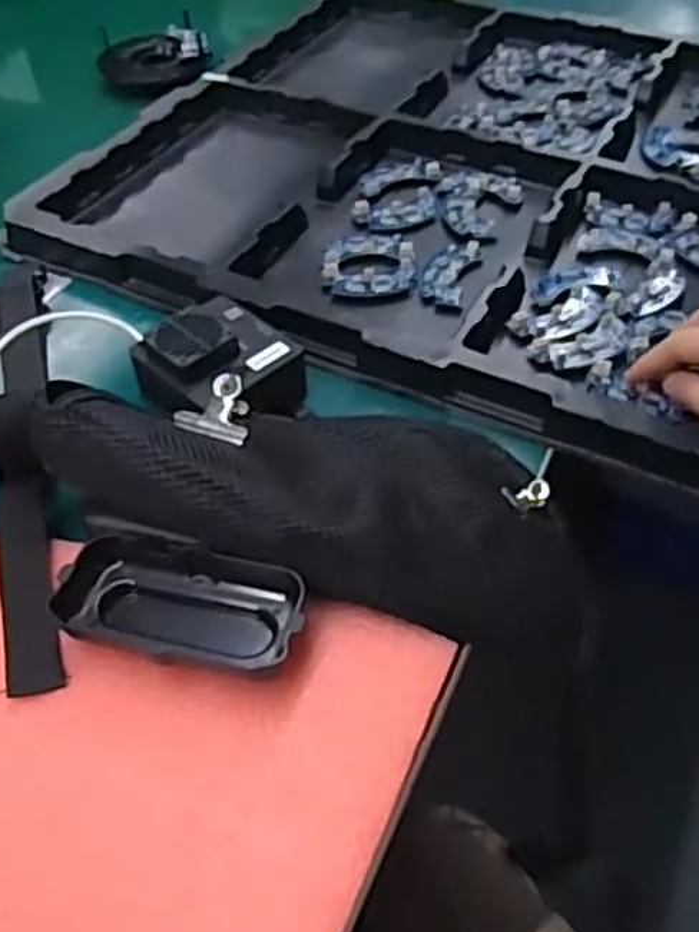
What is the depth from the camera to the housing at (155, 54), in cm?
80.5
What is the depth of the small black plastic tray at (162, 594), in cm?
39.8
